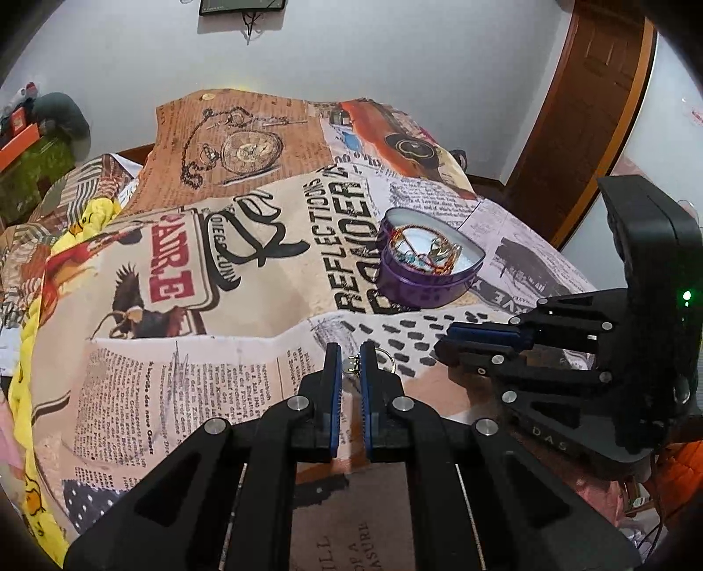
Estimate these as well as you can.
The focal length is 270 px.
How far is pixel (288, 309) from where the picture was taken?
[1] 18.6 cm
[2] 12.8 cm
[1]
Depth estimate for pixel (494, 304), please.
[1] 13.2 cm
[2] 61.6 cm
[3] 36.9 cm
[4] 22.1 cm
[4]
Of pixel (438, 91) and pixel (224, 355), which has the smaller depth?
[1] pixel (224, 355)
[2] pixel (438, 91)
[1]
